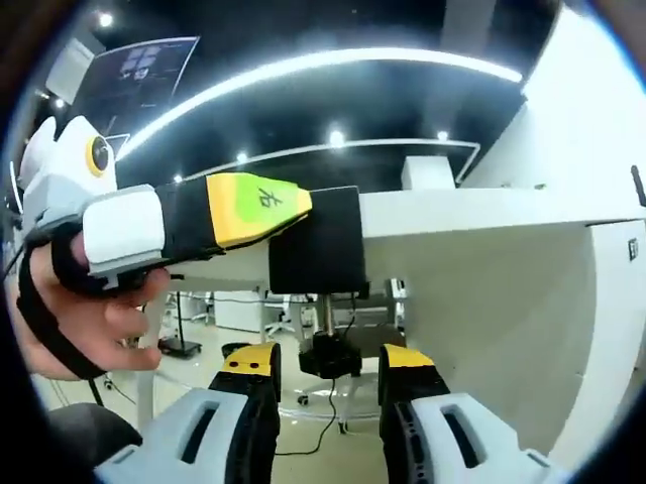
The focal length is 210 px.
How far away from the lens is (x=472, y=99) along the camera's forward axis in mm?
2030

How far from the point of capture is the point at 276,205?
8.7 centimetres

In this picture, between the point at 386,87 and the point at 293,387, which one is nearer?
the point at 293,387

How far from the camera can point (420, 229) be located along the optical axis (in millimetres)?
106

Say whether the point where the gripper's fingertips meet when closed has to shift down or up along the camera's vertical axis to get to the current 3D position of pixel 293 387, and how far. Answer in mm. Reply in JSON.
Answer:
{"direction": "down", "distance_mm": 868}

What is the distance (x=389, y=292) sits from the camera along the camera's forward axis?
1.16 meters

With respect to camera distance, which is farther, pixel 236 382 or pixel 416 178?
pixel 416 178

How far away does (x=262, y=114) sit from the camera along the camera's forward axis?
2419 mm

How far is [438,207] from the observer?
10.7cm

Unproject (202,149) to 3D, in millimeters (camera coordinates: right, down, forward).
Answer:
(-2158, -1531, 2806)

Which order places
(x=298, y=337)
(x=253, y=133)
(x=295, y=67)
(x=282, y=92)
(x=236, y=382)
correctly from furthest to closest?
(x=253, y=133) > (x=282, y=92) > (x=295, y=67) > (x=298, y=337) > (x=236, y=382)

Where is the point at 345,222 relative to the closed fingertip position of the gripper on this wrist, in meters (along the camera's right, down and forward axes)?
(-0.005, -0.065, -0.019)

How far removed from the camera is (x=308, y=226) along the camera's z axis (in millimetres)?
111

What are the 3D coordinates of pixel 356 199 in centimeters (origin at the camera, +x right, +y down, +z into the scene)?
(1.3, -2.3, 11.1)

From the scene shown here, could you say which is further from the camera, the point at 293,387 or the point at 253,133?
the point at 253,133

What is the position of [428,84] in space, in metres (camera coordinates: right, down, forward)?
(1.234, -2.034, 1.969)

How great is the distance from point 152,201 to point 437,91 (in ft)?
10.48

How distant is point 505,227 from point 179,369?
179.0 centimetres

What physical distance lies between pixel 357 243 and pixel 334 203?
25 millimetres

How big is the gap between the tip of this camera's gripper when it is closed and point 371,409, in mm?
1082

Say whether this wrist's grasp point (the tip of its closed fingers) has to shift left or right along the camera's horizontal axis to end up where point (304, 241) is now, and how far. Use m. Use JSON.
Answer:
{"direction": "left", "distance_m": 0.026}

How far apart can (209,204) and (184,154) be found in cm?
399.0

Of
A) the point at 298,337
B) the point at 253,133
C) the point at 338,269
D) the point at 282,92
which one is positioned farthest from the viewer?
the point at 253,133

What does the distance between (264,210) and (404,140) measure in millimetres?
3426

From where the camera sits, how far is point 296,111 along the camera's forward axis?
246.5cm

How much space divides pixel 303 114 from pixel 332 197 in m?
3.01

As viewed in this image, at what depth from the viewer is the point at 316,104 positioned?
2378 millimetres
